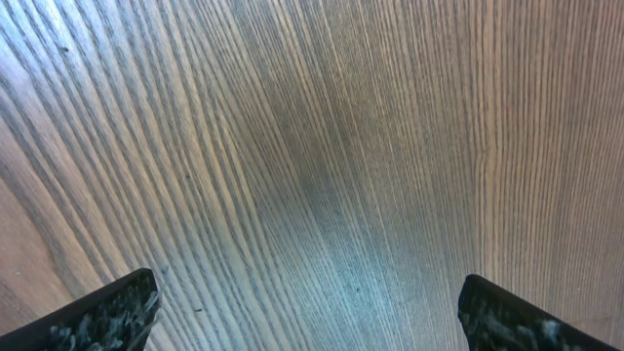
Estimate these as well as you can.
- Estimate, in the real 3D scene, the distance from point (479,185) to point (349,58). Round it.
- about 10 centimeters
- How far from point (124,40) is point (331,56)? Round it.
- about 9 centimeters
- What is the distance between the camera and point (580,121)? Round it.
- about 17 centimeters
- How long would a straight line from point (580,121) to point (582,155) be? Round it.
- about 2 centimeters
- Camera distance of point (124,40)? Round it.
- about 13 centimeters
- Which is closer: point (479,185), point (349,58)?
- point (349,58)
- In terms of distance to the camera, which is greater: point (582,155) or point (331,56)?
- point (582,155)
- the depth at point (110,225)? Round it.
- about 17 centimeters
